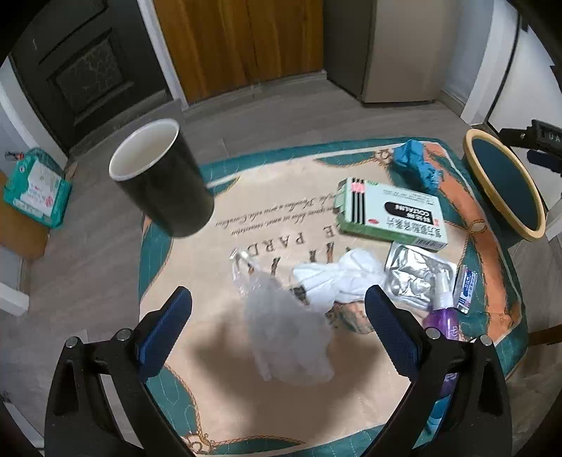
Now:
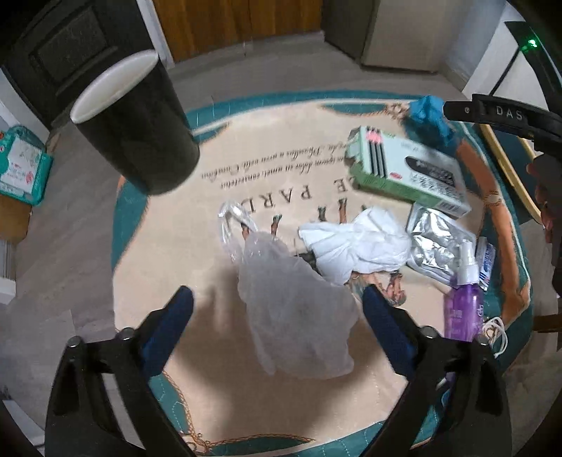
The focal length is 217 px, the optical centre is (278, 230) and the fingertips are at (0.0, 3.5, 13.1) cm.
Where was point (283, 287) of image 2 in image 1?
[278, 313]
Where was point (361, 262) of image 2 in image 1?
[342, 294]
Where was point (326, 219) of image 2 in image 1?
[315, 260]
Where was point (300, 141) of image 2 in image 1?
[296, 194]
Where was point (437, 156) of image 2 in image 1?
[416, 198]
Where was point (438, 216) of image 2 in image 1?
[416, 251]
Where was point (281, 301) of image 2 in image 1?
[276, 324]
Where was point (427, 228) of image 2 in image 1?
[404, 263]
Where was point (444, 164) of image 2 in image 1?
[423, 204]
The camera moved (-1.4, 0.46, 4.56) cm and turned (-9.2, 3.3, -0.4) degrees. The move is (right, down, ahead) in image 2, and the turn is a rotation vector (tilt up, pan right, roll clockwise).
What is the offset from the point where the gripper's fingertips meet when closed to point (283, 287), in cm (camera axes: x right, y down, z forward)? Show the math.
Match in image 1: (278, 313)
Lens distortion: small
With the camera's turn undone = (278, 313) rotated by (9.2, -3.3, 0.4) degrees = (265, 275)
Disparity in x = 265 - 283 = -18 px
Pixels from centre = 265 - 278 = -13 px
Depth = (focal length * move right - pixels from centre * move ahead) / disparity = (217 * (-1.4) - (-13) * 4.56) / (-18) = (-303.8 - (-59.28)) / (-18) = -244.52 / (-18) = 13.6 cm
Right of the camera = (x - centre x) * depth / focal length = (283 - 278) * 13.6 / 217 = 0.3 cm
Down from the camera = (y - centre y) * depth / focal length = (287 - 230) * 13.6 / 217 = 3.6 cm
From the fingertips = (right, down, depth) - fingertips = (0.3, 3.6, 13.6) - (0.0, 3.5, 13.1) = (0.3, 0.1, 0.5) cm
Between the fingers? yes
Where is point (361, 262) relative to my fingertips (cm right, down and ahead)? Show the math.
Match in image 1: (342, 294)
Lens distortion: small
With the camera's turn undone = (342, 294) rotated by (9.2, -3.3, 0.4) degrees = (326, 257)
Disparity in x = 326 - 361 = -35 px
Pixels from centre = 326 - 278 = 48 px
Depth = (focal length * move right - pixels from centre * move ahead) / disparity = (217 * (-1.4) - 48 * 4.56) / (-35) = (-303.8 - 218.88) / (-35) = -522.68 / (-35) = 14.9 cm
Right of the camera ≈ 6.1 cm
Down from the camera ≈ 2.3 cm
From the fingertips = (right, down, depth) - fingertips = (6.1, 2.3, 14.9) - (0.0, 3.5, 13.1) = (6.1, -1.2, 1.8) cm
Between the fingers? no
